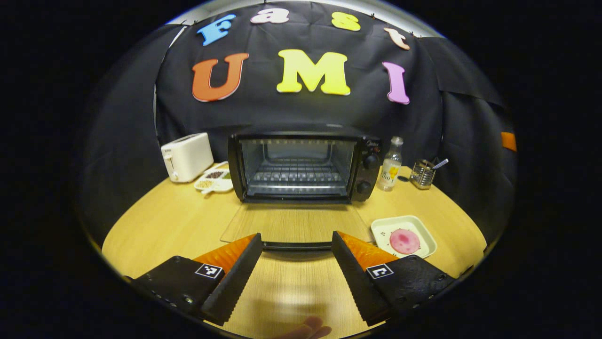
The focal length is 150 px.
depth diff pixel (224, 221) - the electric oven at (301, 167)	-0.189 meters.
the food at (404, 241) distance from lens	0.217 meters.
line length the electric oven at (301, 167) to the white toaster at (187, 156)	0.401 meters.
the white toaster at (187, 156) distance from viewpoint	0.412 meters.
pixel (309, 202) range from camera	0.347 meters.
